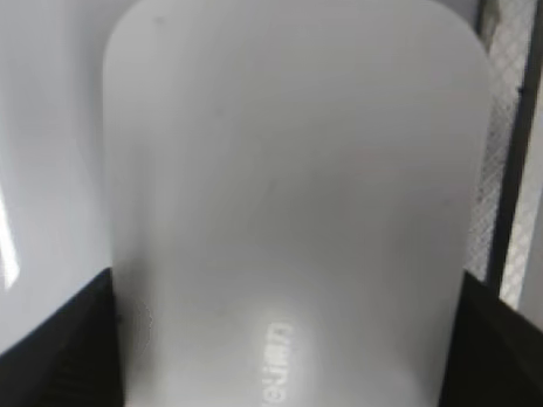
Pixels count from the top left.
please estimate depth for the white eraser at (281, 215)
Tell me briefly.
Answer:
That's 0.09 m.
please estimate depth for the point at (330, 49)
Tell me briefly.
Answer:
That's 0.09 m.
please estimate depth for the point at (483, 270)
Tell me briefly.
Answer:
That's 0.13 m.
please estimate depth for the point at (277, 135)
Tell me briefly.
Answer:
That's 0.09 m.
